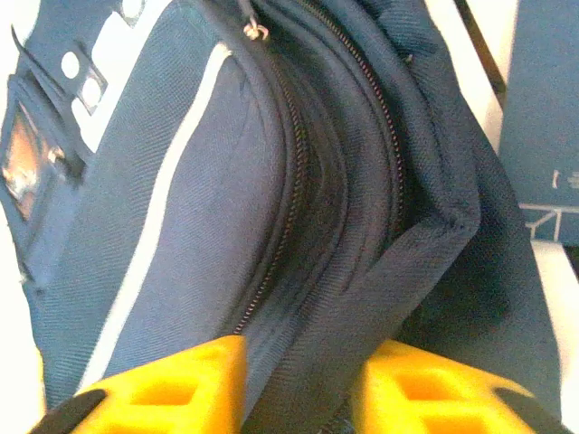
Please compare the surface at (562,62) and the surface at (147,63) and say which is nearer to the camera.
Should be the surface at (562,62).
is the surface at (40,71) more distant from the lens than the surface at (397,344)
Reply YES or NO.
YES
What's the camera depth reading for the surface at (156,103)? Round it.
6 inches or so.
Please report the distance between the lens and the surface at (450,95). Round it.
It's about 4 inches away.
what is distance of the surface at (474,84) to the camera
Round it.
The camera is 5 inches from the surface at (474,84).
